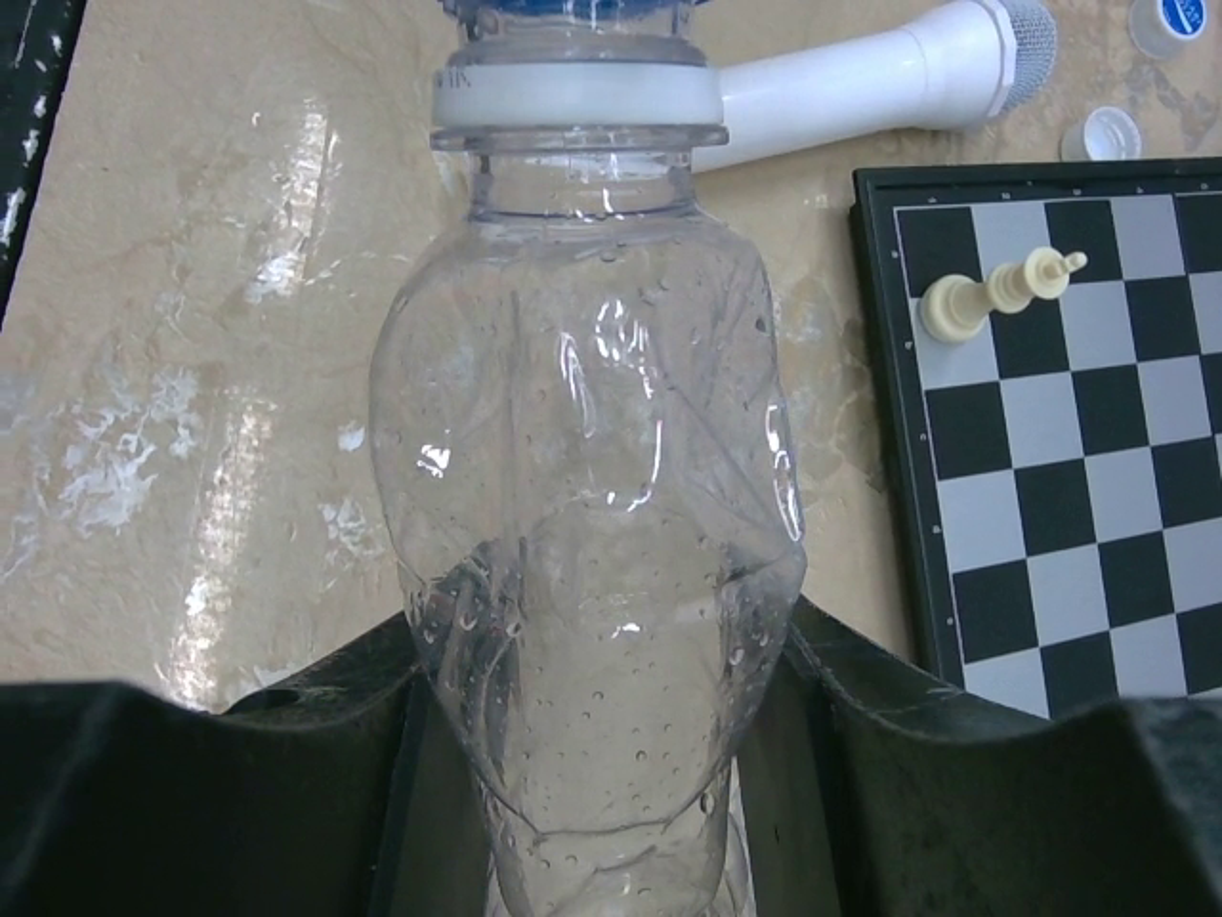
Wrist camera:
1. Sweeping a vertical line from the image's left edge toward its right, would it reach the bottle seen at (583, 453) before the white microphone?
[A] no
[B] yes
B
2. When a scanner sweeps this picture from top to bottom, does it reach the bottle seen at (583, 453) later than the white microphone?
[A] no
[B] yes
B
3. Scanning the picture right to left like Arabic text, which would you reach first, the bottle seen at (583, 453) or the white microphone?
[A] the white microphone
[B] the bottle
A
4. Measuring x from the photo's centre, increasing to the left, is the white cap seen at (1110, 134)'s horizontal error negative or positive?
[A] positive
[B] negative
B
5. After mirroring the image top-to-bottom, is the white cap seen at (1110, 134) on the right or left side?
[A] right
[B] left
A
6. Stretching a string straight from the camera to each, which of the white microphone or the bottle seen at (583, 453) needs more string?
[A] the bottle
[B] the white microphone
B
